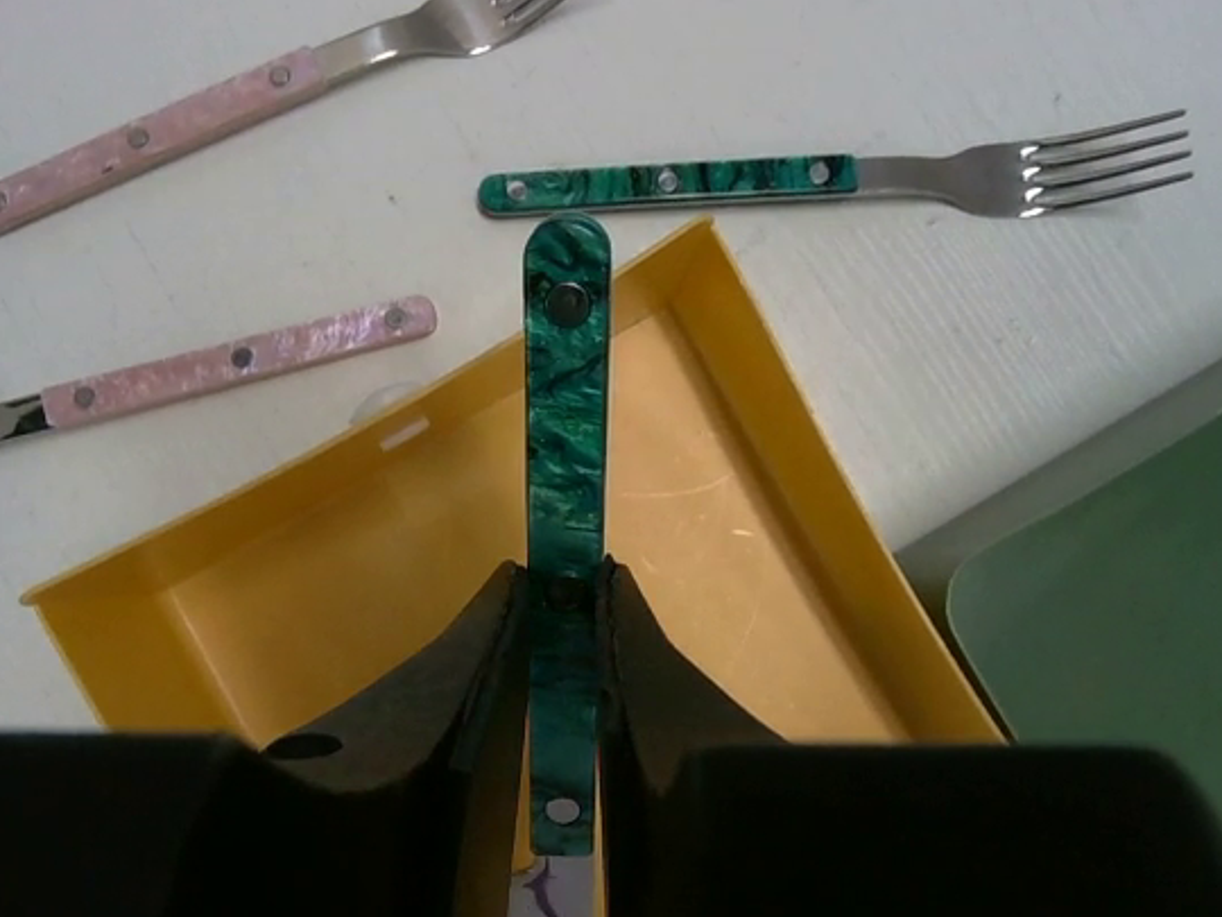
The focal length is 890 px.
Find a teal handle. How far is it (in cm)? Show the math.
Location: (824, 175)
Endpoints: (478, 196), (855, 175)
Apparent span = sqrt((855 - 478)^2 + (196 - 175)^2) = 378 px
True span: about 11.6 cm
Depth = focal length * true span / apparent span = 890 * 11.6 / 378 = 27.3 cm
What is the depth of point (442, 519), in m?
0.266
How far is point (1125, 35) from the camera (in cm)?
28.9
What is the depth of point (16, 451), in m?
0.263
